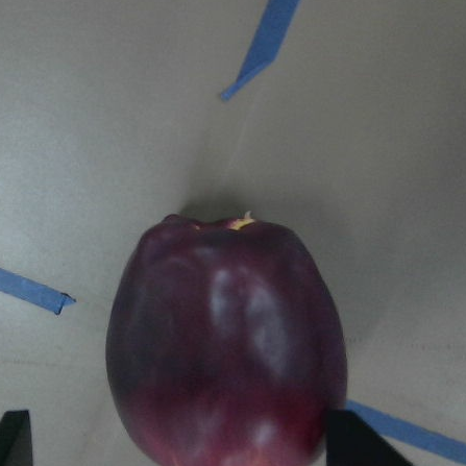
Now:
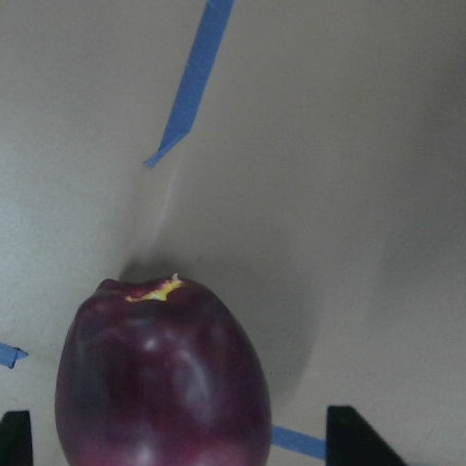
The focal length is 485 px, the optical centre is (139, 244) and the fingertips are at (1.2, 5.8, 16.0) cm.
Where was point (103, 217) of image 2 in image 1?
[168, 155]
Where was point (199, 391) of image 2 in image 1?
[274, 330]
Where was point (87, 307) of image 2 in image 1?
[150, 234]
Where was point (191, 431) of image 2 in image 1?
[261, 376]
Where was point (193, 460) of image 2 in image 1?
[260, 411]
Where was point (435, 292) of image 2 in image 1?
out of view
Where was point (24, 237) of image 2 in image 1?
[80, 173]
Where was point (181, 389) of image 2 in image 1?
[253, 326]
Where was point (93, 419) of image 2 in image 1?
[149, 358]
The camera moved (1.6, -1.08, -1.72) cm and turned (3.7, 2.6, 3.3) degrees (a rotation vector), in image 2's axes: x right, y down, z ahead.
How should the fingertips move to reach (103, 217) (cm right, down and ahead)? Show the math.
Match in image 1: (168, 155)
Lens distortion: small
With the camera's turn undone = (168, 155) rotated by (-3.7, -2.6, -3.3) degrees = (142, 186)
Disparity in x = 142 − 103 = 39 px
Pixels from centre = 142 − 139 = 3 px
Depth = (focal length × move right − pixels from centre × move ahead) / disparity = (485 × 1.6 − 3 × (-1.72)) / 39 = (776 − (-5.16)) / 39 = 781.16 / 39 = 20.0 cm
Right of the camera = (x − centre x) × depth / focal length = (103 − 139) × 20.0 / 485 = -1.5 cm
Down from the camera = (y − centre y) × depth / focal length = (217 − 244) × 20.0 / 485 = -1.1 cm
Offset = (right, down, depth) − fingertips = (-1.5, -1.1, 20.0) − (1.2, 5.8, 16.0) = (-2.7, -6.9, 4.0) cm
Would closing now pinch that exact spot? no
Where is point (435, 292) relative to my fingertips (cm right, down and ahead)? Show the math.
Match in image 1: out of view, so can't triangulate
Depth ≈ 20.2 cm
Right of the camera = (x − centre x) × depth / focal length = (435 − 139) × 20.2 / 485 = 12.3 cm
Down from the camera = (y − centre y) × depth / focal length = (292 − 244) × 20.2 / 485 = 2.0 cm
Offset = (right, down, depth) − fingertips = (12.3, 2.0, 20.2) − (1.2, 5.8, 16.0) = (11.1, -3.8, 4.2) cm
Would closing now pinch that exact spot? no
